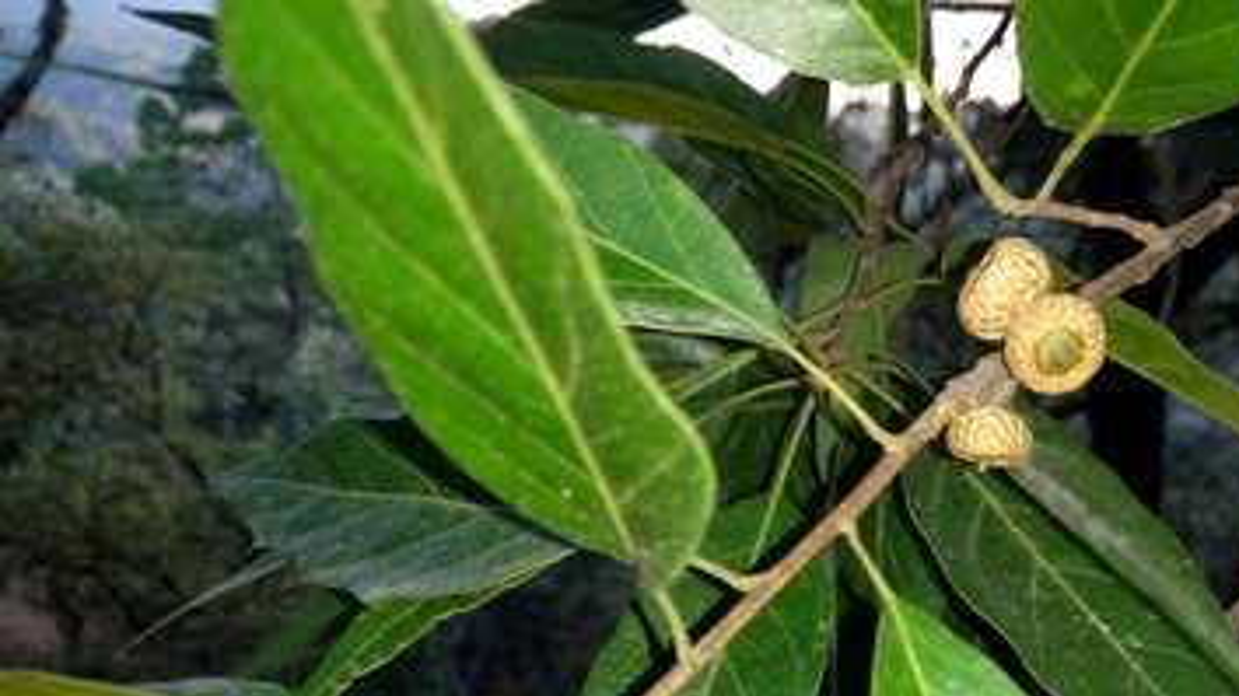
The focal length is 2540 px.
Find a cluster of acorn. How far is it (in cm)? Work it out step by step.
Position in the image: (1030, 344)
Endpoints: (999, 466), (1037, 246)
Size in pixels = sqrt((1037 - 999)^2 + (466 - 246)^2) = 223 px
Real size: about 2.5 cm
Depth = focal length * real size / size in pixels = 2540 * 2.5 / 223 = 28.5 cm
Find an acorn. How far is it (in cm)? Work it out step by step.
Position in the image: (1002, 288)
Endpoints: (967, 330), (1037, 246)
Size in pixels = sqrt((1037 - 967)^2 + (330 - 246)^2) = 109 px
Real size: about 1.3 cm
Depth = focal length * real size / size in pixels = 2540 * 1.3 / 109 = 30.3 cm
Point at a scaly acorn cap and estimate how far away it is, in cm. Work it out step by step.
Position in the image: (1055, 344)
Endpoints: (1009, 372), (1100, 316)
Size in pixels = sqrt((1100 - 1009)^2 + (372 - 316)^2) = 107 px
Real size: about 1.2 cm
Depth = focal length * real size / size in pixels = 2540 * 1.2 / 107 = 28.5 cm
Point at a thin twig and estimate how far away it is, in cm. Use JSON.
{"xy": [915, 442], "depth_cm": 27.7}
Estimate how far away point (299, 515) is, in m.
0.351
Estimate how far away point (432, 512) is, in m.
0.336
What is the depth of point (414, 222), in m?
0.223
